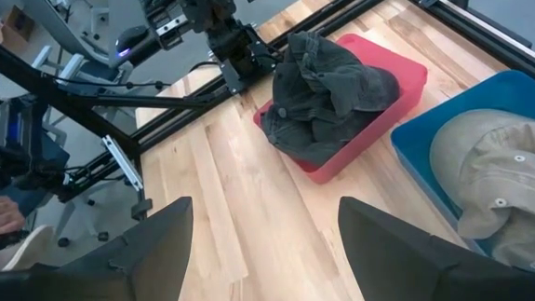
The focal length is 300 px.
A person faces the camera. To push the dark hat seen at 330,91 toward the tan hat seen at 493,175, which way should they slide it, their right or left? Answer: Left.
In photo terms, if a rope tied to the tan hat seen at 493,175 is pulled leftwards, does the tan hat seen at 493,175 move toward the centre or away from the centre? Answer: Toward the centre.
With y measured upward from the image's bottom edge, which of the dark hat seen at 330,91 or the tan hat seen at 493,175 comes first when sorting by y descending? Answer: The dark hat.
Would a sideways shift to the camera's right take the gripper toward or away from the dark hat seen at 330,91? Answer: Toward.
